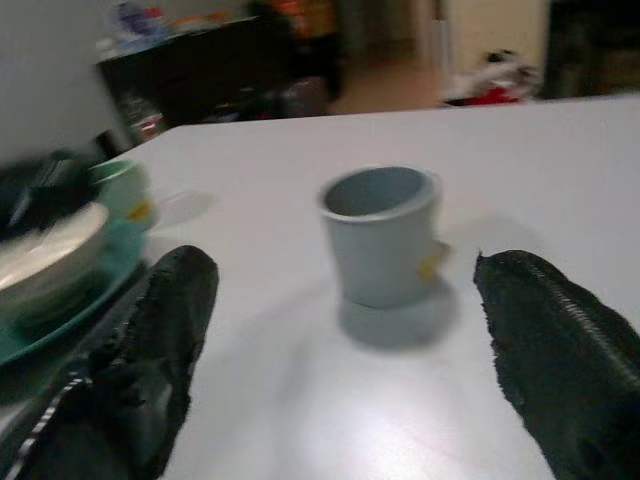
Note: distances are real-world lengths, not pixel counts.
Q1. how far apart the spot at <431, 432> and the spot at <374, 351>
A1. ~6.3 cm

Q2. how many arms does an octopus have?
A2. an octopus has eight arms.

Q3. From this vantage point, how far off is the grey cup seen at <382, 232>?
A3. ~25.3 cm

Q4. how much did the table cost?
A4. i can't tell the table's price from a photo.

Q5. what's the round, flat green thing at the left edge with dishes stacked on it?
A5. that looks like a plate.

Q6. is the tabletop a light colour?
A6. yes, the tabletop is white.

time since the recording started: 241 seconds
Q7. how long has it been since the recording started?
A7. it's been 241 seconds since the recording started.

